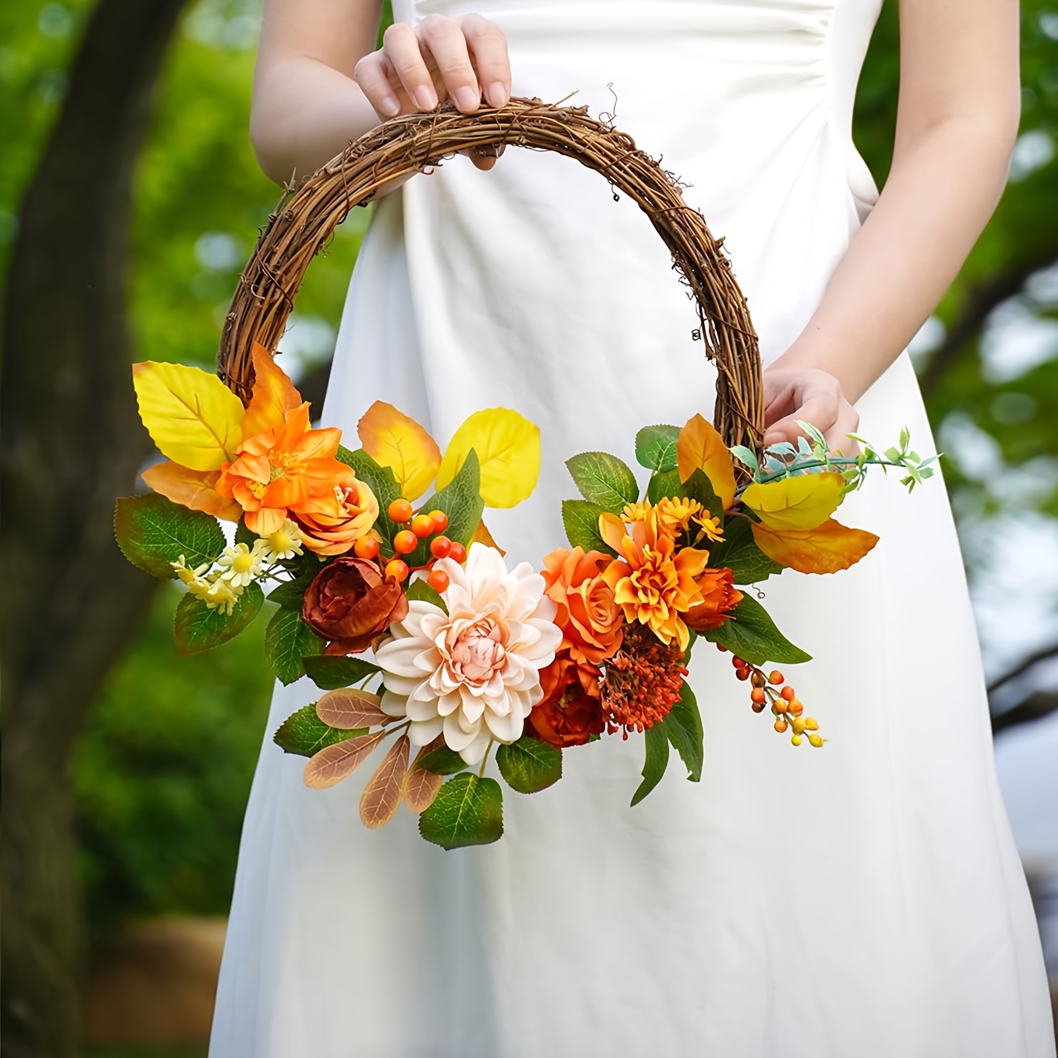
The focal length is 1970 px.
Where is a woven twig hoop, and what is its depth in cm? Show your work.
Location: (471, 132)
Edges: (276, 213), (729, 264)
Size in pixels = √((729 - 276)² + (264 - 213)²) = 456 px
Real size ≈ 25.5 cm
Depth = focal length · real size / size in pixels = 1970 · 25.5 / 456 = 110.2 cm
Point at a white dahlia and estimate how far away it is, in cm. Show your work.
Location: (472, 656)
Edges: (423, 745), (523, 563)
Size in pixels = √((523 - 423)² + (745 - 563)²) = 208 px
Real size ≈ 11.2 cm
Depth = focal length · real size / size in pixels = 1970 · 11.2 / 208 = 106.1 cm
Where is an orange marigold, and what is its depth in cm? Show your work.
Location: (653, 576)
Edges: (613, 514), (686, 649)
Size in pixels = √((686 - 613)² + (649 - 514)²) = 153 px
Real size ≈ 8.4 cm
Depth = focal length · real size / size in pixels = 1970 · 8.4 / 153 = 108.2 cm
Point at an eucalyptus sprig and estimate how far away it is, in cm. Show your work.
Location: (835, 460)
Edges: (731, 452), (934, 463)
Size in pixels = √((934 - 731)² + (463 - 452)²) = 203 px
Real size ≈ 11.3 cm
Depth = focal length · real size / size in pixels = 1970 · 11.3 / 203 = 109.7 cm
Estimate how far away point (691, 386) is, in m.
1.214
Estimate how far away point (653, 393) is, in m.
1.210
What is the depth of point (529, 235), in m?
1.240
